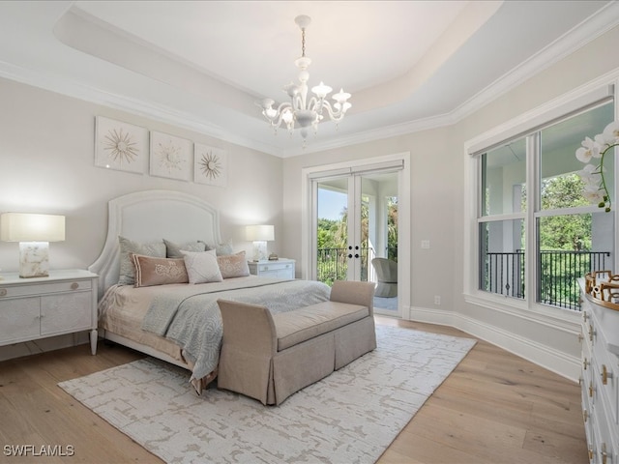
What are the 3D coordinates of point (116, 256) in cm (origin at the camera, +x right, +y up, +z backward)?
(-209, -27, -373)

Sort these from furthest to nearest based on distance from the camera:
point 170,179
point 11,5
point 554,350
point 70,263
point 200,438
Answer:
point 170,179 → point 70,263 → point 554,350 → point 11,5 → point 200,438

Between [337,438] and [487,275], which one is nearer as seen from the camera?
[337,438]

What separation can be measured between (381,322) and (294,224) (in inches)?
88.6

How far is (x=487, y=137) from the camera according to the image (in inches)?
145

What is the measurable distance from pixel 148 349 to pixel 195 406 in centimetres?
94

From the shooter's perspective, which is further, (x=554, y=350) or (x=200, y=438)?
(x=554, y=350)

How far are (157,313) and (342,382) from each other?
1.59m

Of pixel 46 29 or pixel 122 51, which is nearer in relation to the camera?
pixel 46 29

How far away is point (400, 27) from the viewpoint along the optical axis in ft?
9.82

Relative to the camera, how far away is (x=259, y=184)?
18.4 ft

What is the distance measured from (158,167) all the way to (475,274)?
13.1 ft

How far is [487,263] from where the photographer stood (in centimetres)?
389

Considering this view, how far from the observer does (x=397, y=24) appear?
116 inches

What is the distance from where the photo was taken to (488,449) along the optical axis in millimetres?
1817

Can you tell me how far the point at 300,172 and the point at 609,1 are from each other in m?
4.20

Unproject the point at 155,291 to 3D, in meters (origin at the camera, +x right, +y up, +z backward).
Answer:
(-1.36, -0.52, -3.04)

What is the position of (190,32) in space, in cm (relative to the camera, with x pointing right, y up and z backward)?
(-106, 177, -306)

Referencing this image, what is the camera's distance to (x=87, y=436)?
74.9 inches

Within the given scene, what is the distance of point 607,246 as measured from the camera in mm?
2506

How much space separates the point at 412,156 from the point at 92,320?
4144 millimetres

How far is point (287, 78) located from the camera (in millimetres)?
3930

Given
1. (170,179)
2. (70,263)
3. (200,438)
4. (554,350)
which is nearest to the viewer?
(200,438)
